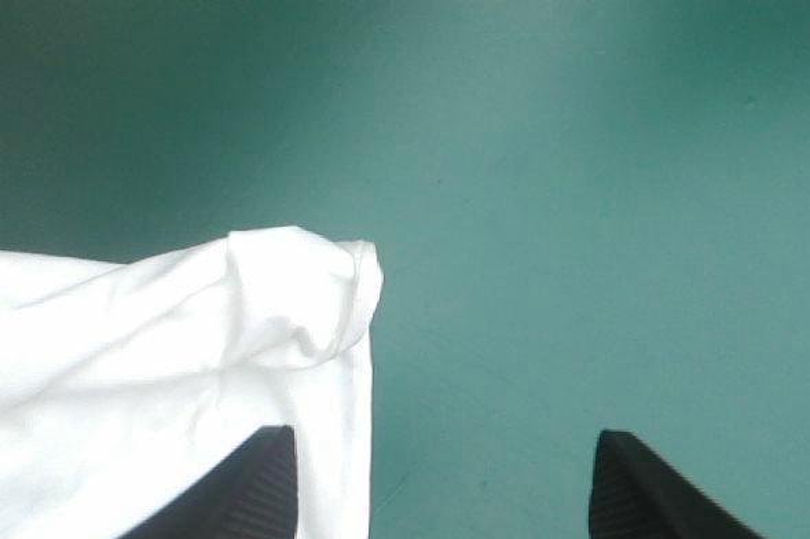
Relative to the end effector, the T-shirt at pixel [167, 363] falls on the left.
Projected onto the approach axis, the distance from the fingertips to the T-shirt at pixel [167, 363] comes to sixteen centimetres.
